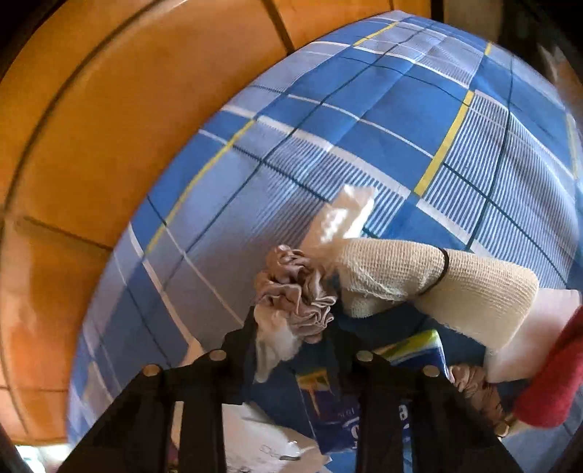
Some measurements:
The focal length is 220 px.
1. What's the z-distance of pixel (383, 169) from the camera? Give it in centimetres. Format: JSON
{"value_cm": 13.6}
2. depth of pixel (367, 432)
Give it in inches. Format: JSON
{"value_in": 1.7}
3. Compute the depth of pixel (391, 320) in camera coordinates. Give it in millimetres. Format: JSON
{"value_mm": 113}
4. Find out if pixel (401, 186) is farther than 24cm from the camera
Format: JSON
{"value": false}
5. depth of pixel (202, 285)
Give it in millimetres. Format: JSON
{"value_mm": 157}
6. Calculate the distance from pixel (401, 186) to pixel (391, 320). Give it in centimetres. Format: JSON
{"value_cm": 8.5}
